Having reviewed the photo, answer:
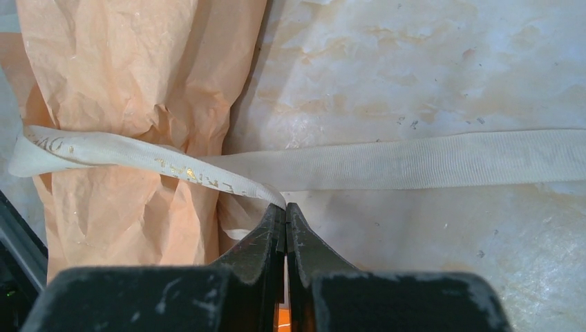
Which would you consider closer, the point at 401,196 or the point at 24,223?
the point at 401,196

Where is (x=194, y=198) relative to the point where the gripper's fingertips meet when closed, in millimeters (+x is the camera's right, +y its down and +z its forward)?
(-49, -4, 11)

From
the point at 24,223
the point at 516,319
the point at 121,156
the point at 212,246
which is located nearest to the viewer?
the point at 516,319

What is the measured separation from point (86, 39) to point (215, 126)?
80mm

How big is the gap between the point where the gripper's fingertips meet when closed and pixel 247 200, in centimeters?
4.2

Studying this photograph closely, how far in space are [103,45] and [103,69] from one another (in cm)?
1.2

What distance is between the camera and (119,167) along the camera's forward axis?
0.166m

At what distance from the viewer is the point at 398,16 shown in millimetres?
152

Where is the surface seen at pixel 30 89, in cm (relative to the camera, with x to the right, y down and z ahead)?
(-16.0, -4.8, 17.9)

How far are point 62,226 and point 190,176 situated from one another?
9.5cm

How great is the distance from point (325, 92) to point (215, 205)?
0.090 metres

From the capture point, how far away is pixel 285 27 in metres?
0.182

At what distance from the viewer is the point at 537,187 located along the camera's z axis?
0.125m

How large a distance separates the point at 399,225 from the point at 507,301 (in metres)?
0.054

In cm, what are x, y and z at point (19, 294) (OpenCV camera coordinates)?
(-30.0, 13.9, 32.4)

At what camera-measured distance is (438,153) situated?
0.143m

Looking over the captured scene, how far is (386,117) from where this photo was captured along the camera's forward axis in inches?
6.08

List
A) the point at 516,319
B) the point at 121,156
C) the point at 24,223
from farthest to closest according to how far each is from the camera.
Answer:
the point at 24,223
the point at 121,156
the point at 516,319

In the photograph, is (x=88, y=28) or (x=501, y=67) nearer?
(x=501, y=67)

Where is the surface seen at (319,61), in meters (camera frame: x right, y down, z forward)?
(0.015, -0.061, 0.172)

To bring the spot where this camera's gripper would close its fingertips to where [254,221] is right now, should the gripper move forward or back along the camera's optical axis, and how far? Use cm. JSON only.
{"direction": "forward", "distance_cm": 3.5}

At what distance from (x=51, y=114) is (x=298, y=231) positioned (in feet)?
0.548

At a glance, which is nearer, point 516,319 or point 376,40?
point 516,319

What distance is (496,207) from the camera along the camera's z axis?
0.132 meters

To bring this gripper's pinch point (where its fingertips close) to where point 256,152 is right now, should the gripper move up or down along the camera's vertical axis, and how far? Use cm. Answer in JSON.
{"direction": "up", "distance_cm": 3.0}

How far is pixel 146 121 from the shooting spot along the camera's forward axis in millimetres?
159

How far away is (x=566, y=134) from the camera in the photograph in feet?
0.396
